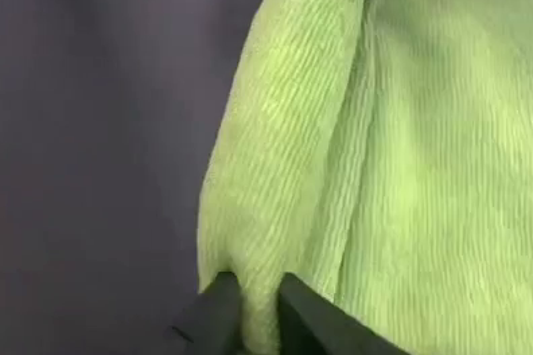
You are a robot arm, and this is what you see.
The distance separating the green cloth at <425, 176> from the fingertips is 6 cm.
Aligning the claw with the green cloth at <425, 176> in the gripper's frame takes 5 cm right and 2 cm up.
